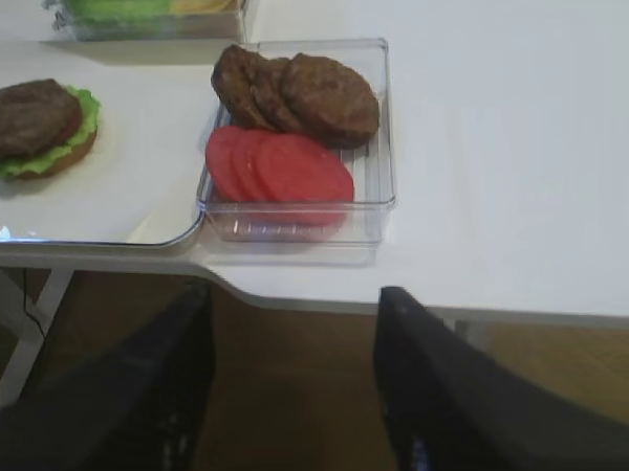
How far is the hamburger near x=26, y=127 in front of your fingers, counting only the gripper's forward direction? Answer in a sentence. The forward offset of the hamburger near x=26, y=127 from the gripper's fingertips along the gripper's axis is 30.4 centimeters.
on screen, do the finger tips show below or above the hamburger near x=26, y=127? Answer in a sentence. The finger tips appear below the hamburger near x=26, y=127 in the image.
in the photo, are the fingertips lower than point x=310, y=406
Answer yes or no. No.
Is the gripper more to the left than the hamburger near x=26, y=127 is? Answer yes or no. No
